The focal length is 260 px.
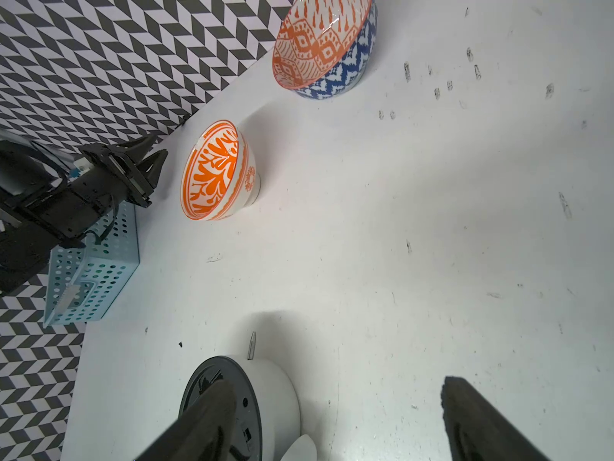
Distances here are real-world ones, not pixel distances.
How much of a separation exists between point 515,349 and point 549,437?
1.66 inches

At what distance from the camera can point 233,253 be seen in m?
0.327

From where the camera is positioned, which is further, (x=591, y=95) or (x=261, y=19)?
(x=261, y=19)

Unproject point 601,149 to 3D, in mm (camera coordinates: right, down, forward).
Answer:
(169, -44, 140)

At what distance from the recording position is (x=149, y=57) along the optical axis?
16.19 inches

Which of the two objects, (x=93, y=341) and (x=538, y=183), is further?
(x=93, y=341)

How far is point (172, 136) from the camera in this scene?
53.3 centimetres

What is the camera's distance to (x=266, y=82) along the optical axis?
0.372 m

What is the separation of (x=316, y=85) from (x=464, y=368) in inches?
9.18

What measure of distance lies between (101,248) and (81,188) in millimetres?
98

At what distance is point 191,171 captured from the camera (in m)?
0.332

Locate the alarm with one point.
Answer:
[266, 399]

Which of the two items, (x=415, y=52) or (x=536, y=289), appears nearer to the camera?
(x=536, y=289)

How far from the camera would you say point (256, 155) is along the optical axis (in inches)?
13.55

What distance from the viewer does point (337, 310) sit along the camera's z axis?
0.220 m

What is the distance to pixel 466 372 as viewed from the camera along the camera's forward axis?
0.155 meters

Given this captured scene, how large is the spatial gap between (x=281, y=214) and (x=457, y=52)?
0.207 meters

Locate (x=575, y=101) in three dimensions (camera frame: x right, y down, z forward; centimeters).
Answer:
(16.5, -7.5, 15.2)
